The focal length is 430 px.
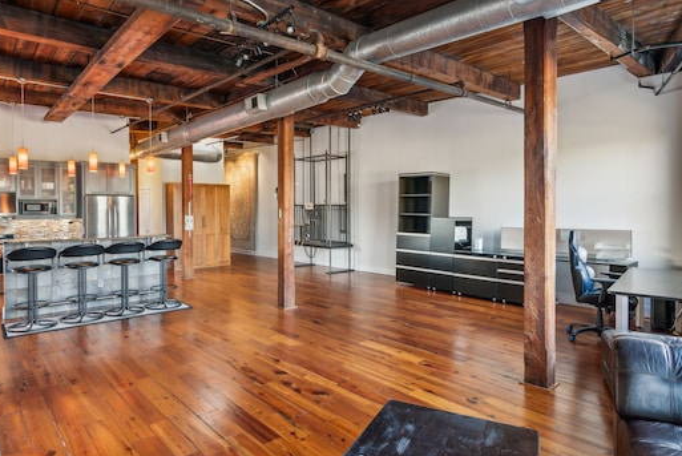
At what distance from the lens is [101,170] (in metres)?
8.15

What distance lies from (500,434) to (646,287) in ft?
9.65

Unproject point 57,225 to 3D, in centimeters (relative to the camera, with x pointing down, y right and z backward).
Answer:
(-6, -527, -779)

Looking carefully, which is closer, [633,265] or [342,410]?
[342,410]

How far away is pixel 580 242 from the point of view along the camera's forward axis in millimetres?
6411

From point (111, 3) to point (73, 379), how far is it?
3.27 meters

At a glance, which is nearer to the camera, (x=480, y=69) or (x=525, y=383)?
(x=525, y=383)

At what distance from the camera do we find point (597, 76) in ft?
20.2

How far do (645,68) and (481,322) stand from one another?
12.0 feet

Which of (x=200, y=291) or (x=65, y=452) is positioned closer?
(x=65, y=452)

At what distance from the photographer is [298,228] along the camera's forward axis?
10.6m

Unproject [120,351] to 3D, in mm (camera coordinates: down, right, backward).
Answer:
(1243, -2235, -4321)

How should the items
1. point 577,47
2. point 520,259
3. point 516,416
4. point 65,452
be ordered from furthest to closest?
point 520,259 → point 577,47 → point 516,416 → point 65,452

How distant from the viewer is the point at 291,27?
334cm

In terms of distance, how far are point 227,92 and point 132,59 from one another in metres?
2.70

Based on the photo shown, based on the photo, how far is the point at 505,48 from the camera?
506 centimetres

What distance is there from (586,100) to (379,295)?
4170 mm

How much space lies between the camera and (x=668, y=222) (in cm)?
582

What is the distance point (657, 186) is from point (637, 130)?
0.78 metres

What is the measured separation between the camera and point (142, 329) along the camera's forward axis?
5.11 metres

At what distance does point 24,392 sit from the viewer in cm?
334

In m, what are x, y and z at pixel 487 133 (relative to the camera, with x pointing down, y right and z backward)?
(-1.61, 2.46, -7.38)

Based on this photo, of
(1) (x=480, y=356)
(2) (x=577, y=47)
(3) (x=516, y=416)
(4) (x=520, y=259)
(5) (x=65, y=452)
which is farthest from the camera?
(4) (x=520, y=259)
